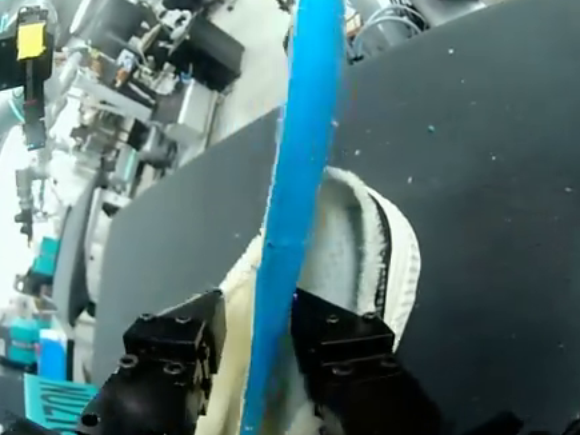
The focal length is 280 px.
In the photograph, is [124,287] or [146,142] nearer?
[124,287]

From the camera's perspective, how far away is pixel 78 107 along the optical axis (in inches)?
108.46

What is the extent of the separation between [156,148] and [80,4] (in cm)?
478.7

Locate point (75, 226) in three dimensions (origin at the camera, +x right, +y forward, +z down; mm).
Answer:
(-1120, 1171, 72)

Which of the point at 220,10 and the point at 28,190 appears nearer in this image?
the point at 28,190

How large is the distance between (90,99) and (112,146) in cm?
201.9

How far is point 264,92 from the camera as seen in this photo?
1.671 meters

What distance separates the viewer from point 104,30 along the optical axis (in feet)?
4.587

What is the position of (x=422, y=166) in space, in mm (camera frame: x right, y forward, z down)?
(79, 152, -29)

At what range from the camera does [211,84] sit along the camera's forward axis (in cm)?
200.8

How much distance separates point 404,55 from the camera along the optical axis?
0.177 meters

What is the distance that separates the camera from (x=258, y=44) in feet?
6.481

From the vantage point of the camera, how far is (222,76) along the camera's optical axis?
77.20 inches

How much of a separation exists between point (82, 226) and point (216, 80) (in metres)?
1.554

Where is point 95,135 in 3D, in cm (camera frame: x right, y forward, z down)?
(-267.0, 309.3, -109.7)

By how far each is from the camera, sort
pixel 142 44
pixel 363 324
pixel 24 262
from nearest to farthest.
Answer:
pixel 363 324, pixel 142 44, pixel 24 262

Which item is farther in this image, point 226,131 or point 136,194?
point 136,194

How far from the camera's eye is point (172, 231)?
328 mm

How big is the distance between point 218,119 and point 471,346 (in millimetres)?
2107

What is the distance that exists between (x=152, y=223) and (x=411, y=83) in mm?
374

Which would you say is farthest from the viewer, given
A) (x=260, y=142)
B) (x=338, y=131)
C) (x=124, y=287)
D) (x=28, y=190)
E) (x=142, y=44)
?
(x=142, y=44)

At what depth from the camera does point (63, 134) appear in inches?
105.73

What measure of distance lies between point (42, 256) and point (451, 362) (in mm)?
2934
